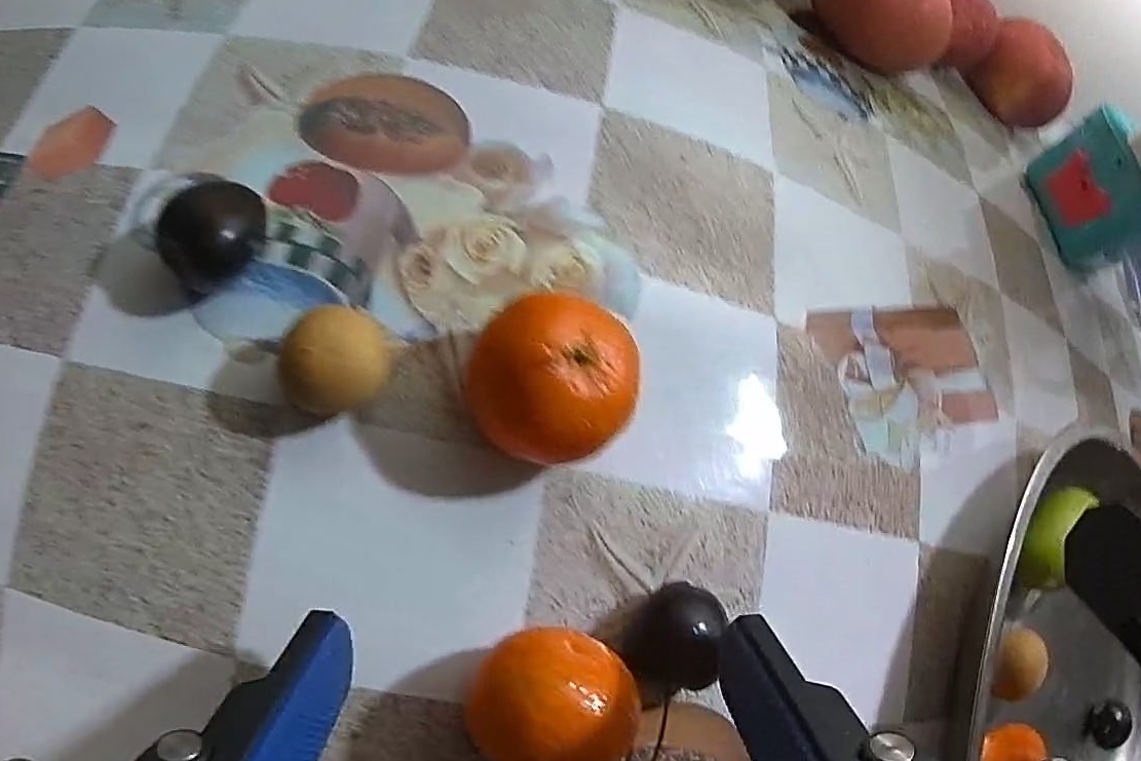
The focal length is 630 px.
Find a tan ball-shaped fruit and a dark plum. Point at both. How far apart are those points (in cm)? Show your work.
Tan ball-shaped fruit: pixel (334, 373), depth ~ 13.0 cm
Dark plum: pixel (676, 638), depth ~ 13.6 cm
Difference in the image plane ~ 9.6 cm
Depth difference = 13.6 - 13.0 = 0.6 cm
Distance = sqrt(difference in the image plane**2 + depth difference**2) = sqrt(9.6**2 + 0.6**2) = 9.6 cm
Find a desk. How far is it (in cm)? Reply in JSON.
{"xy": [131, 509], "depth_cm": 13.1}
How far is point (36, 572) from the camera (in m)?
0.12
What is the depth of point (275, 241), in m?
0.15
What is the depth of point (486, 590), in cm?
14.8
